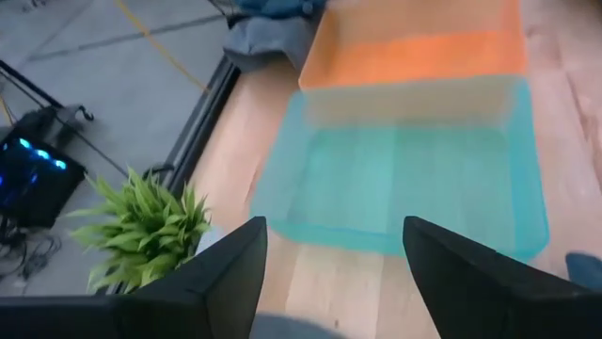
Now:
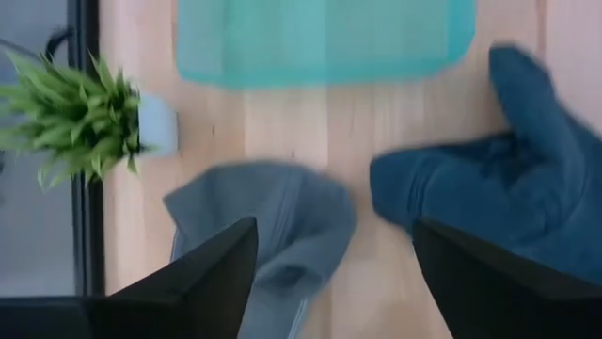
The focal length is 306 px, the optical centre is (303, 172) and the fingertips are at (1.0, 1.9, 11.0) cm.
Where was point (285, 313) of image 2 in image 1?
out of view
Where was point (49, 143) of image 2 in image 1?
[118, 245]
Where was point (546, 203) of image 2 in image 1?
out of view
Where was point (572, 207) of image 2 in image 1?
out of view
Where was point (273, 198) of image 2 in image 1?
out of view
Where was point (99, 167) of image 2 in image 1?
[147, 278]
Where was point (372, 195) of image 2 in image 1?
out of view
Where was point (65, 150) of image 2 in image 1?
[126, 255]
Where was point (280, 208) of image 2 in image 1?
out of view
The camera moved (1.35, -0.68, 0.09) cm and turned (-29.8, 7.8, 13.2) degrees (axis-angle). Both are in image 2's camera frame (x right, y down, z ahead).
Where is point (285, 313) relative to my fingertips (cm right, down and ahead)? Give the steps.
Same point in image 1: out of view, so can't triangulate
Estimated depth: about 31.4 cm
Right of the camera = (x - centre x) * depth / focal length = (285 - 303) * 31.4 / 306 = -1.8 cm
Down from the camera = (y - centre y) * depth / focal length = (313 - 172) * 31.4 / 306 = 14.5 cm
From the fingertips = (right, down, depth) - fingertips = (-1.8, 14.5, 31.4) - (1.0, 1.9, 11.0) = (-2.8, 12.6, 20.4) cm
Between the fingers? no
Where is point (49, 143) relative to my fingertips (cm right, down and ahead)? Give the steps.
Same point in image 1: (118, 245)
Lens distortion: small, but the point shifts too little to triangulate reliably
Estimated depth: about 23.0 cm
Right of the camera: about -19.4 cm
Down from the camera: about -2.2 cm
From the fingertips = (right, down, depth) - fingertips = (-19.4, -2.2, 23.0) - (1.0, 1.9, 11.0) = (-20.4, -4.1, 12.0) cm
Between the fingers? no
